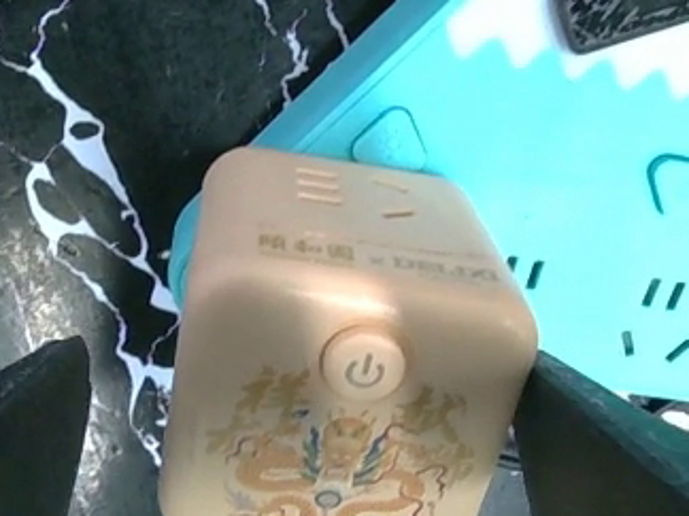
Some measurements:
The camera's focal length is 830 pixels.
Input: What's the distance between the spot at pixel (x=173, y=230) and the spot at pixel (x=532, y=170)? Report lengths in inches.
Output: They're about 3.6 in apart.
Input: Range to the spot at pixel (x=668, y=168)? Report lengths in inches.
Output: 7.3 in.
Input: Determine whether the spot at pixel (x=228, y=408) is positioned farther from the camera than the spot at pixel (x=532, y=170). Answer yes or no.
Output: No
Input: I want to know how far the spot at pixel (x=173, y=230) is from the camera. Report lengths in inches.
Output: The camera is 8.4 in from the spot at pixel (x=173, y=230).
